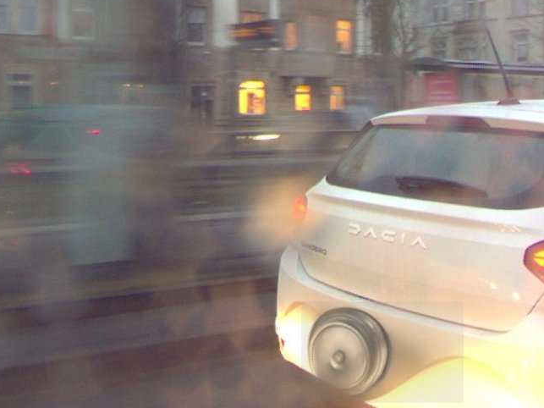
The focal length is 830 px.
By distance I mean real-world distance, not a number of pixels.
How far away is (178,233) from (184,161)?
48 cm

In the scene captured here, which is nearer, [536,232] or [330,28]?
[536,232]

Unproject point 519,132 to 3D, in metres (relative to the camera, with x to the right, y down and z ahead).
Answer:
(0.81, -0.24, 2.96)

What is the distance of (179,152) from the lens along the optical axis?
5688mm

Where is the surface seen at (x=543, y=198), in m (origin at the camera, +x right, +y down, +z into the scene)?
(0.85, -0.03, 2.88)

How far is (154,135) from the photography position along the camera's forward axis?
5.82m

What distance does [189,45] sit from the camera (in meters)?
5.68

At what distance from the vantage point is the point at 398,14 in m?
7.75

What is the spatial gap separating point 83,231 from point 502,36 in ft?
219

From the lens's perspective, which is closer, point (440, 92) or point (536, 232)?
point (536, 232)

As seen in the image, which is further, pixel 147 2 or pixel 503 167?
pixel 147 2

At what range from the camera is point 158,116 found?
18.8 feet

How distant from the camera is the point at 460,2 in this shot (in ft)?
231

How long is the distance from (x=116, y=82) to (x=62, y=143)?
2.47 ft

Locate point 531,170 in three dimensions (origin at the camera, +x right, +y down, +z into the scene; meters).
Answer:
(0.83, -0.12, 2.92)

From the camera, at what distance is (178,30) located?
5632 mm

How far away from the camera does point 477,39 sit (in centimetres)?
6893

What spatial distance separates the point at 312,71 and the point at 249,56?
4.81m

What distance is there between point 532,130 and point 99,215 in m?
3.12

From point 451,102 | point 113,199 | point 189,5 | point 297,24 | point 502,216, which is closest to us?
point 502,216

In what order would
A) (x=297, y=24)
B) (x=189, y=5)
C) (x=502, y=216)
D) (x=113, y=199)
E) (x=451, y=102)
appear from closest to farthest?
(x=502, y=216)
(x=189, y=5)
(x=113, y=199)
(x=451, y=102)
(x=297, y=24)

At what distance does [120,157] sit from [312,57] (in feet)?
142

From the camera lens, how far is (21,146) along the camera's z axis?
4.95 m
